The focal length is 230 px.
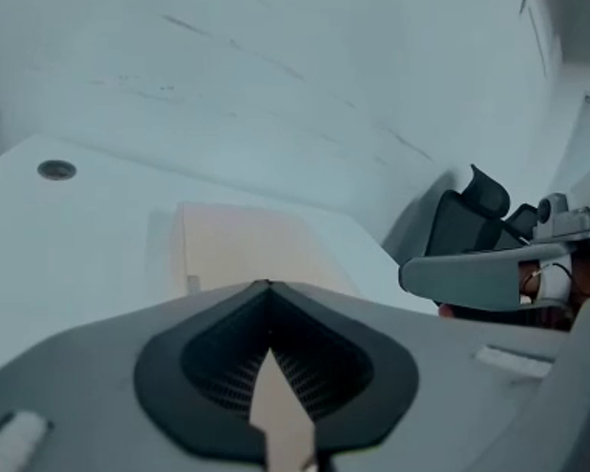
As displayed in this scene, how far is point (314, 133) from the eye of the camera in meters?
0.57

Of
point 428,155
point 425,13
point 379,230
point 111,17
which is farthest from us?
point 379,230

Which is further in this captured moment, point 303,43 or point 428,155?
point 428,155

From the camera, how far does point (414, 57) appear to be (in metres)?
0.53

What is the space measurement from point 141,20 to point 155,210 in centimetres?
36.7

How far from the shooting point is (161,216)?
0.36 metres

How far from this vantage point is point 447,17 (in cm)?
47.6

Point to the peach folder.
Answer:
(254, 242)

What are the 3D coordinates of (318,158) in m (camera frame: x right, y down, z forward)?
(0.070, -0.215, 0.628)

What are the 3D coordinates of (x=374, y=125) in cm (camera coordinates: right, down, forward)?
(24.8, -31.9, 63.3)

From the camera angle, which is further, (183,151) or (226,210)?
(183,151)

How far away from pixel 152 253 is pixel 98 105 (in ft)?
1.11

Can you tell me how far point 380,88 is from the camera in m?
0.56

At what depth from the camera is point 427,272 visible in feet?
0.48

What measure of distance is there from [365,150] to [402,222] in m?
0.49

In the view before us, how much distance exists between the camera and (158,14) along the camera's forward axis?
0.842 ft

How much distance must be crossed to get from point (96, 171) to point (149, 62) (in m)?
0.24

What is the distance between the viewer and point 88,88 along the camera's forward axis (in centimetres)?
29.1
